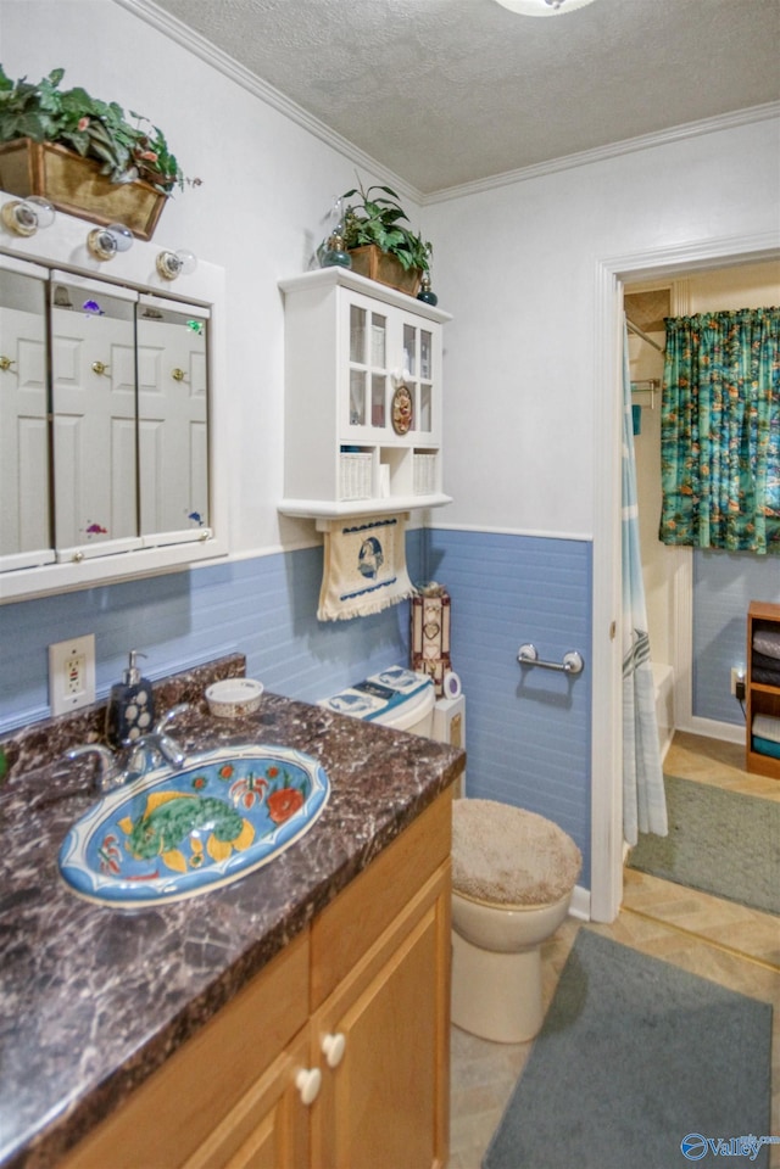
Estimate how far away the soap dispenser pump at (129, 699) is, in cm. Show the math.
Edges: (131, 651), (131, 743)
Real span ≈ 16.9 cm
Span in pixels = 743 − 651 = 92 px
Focal length ≈ 650 px
Depth = focal length × real span / span in pixels = 650 × 16.9 / 92 = 119.4 cm
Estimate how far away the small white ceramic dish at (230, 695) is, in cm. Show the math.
Edges: (205, 697), (262, 697)
Real span ≈ 12.1 cm
Span in pixels = 262 − 205 = 57 px
Depth = focal length × real span / span in pixels = 650 × 12.1 / 57 = 138.0 cm
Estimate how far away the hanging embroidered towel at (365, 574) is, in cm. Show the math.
Edges: (363, 517), (363, 618)
Real span ≈ 28.5 cm
Span in pixels = 618 − 517 = 101 px
Depth = focal length × real span / span in pixels = 650 × 28.5 / 101 = 183.4 cm
